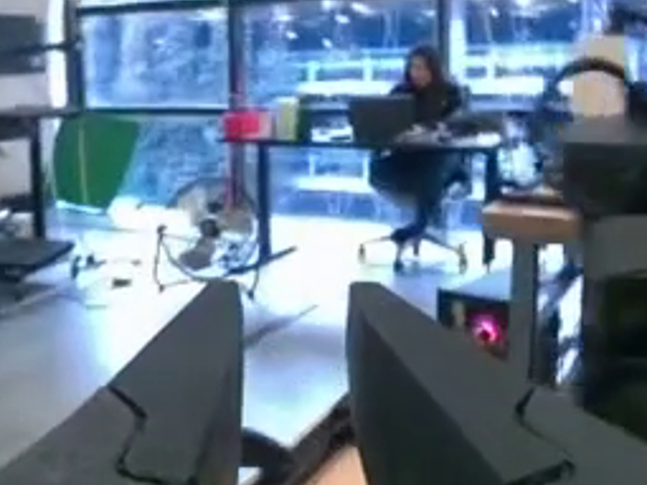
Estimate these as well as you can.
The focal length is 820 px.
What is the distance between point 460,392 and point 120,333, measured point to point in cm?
365
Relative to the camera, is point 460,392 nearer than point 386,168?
yes
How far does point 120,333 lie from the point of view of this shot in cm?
359
